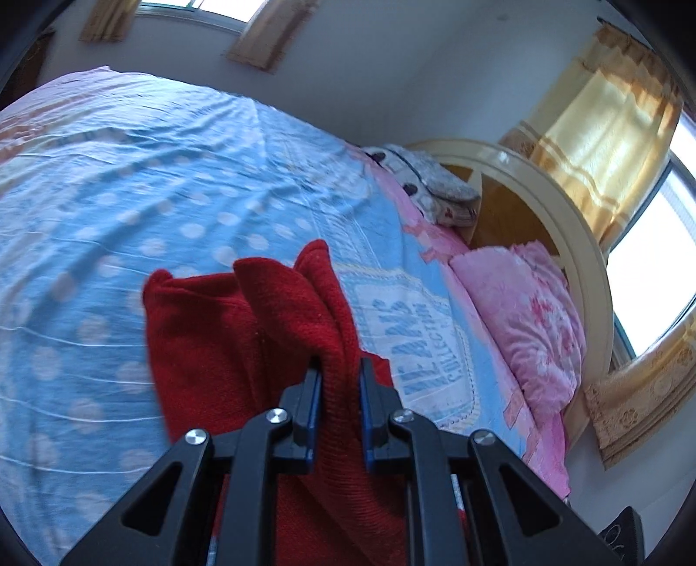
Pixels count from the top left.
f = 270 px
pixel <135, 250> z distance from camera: 209 mm
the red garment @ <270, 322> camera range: 118 mm
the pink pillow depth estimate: 617 mm
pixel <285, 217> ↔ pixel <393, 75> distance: 1936 mm
